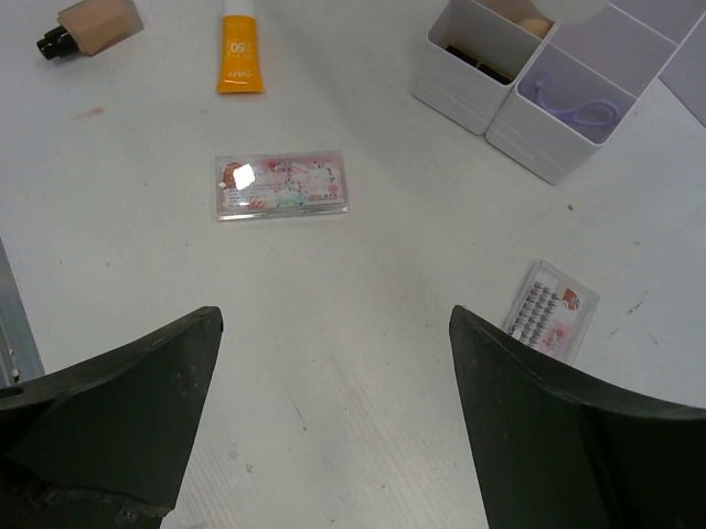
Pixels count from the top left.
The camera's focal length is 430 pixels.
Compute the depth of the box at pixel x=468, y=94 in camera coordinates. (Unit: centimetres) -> 41.1 centimeters
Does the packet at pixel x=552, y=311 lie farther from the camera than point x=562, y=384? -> yes
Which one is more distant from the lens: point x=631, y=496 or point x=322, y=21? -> point x=322, y=21
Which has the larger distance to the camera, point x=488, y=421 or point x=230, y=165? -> point x=230, y=165
